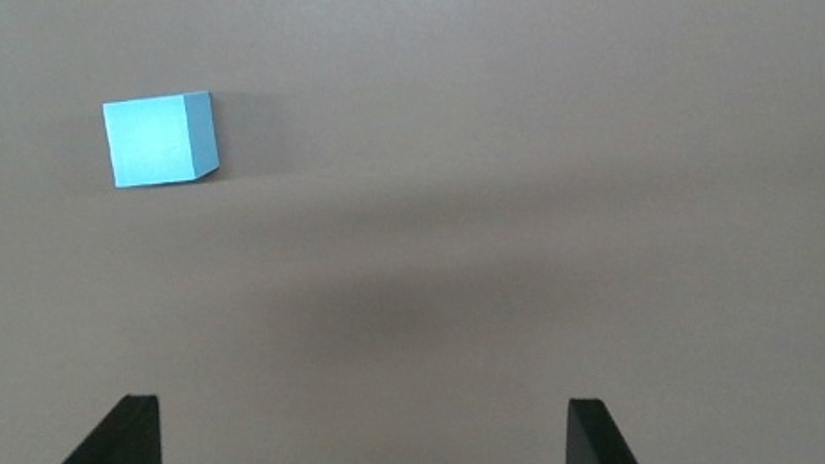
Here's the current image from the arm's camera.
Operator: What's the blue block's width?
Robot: 73 mm
